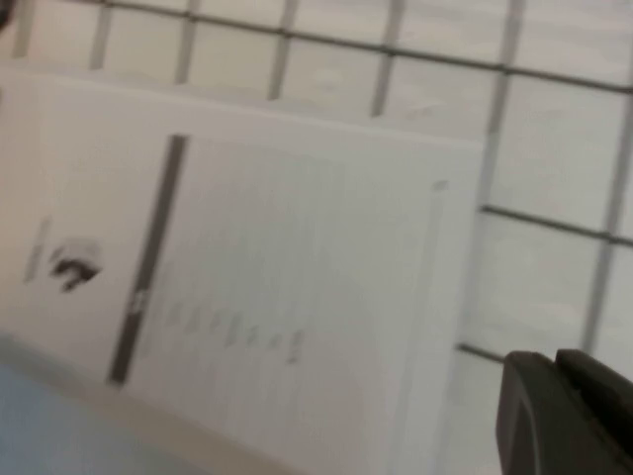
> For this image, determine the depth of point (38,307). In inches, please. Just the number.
9.6
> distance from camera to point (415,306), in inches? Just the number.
8.3
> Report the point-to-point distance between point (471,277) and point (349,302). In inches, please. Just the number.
1.7
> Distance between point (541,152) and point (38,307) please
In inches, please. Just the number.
8.0
